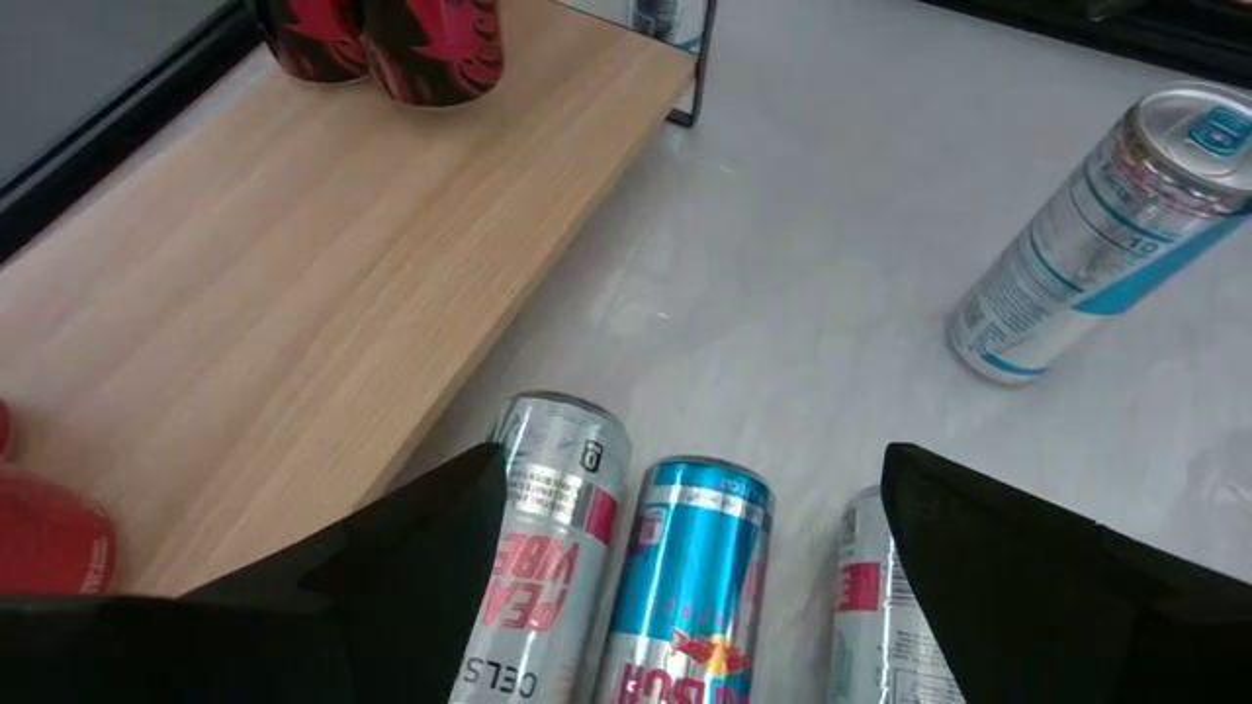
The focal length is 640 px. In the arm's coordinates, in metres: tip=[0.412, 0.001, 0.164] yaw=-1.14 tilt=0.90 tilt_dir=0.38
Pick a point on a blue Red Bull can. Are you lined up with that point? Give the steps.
Blue Red Bull can: at (689, 589)
Spot straight below the gripper: (641, 602)
Error right in the image ≈ 0.015 m
Error up in the image ≈ 0.003 m
Image right, in the arm's axes = (cos(yaw), sin(yaw)) = (cos(-1.14), sin(-1.14)) = (0.418, -0.909)
Image up, in the arm's axes = (-sin(yaw), cos(yaw)) = (0.909, 0.418)
Move = error right · image right + error up · image up = 0.015 · (0.418, -0.909) + 0.003 · (0.909, 0.418) = (0.009, -0.012) m
Goal = tip + move = (0.412, 0.001) + (0.009, -0.012) = (0.421, -0.011) m
Distance to move = √(0.009² + (-0.012)²) = 0.015 m
Lined up (within 0.02 m)? 0.015 < 0.02, so yes
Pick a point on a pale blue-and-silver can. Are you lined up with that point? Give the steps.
Pale blue-and-silver can: at (1096, 235)
Spot straight below the gripper: (641, 602)
Error right in the image ≈ 0.165 m
Error up in the image ≈ 0.120 m
Image right, in the arm's axes = (cos(yaw), sin(yaw)) = (cos(-1.14), sin(-1.14)) = (0.418, -0.909)
Image up, in the arm's axes = (-sin(yaw), cos(yaw)) = (0.909, 0.418)
Move = error right · image right + error up · image up = 0.165 · (0.418, -0.909) + 0.120 · (0.909, 0.418) = (0.178, -0.100) m
Goal = tip + move = (0.412, 0.001) + (0.178, -0.100) = (0.590, -0.099) m
Distance to move = √(0.178² + (-0.100)²) = 0.204 m
Lined up (within 0.02 m)? 0.204 ≥ 0.02, so no
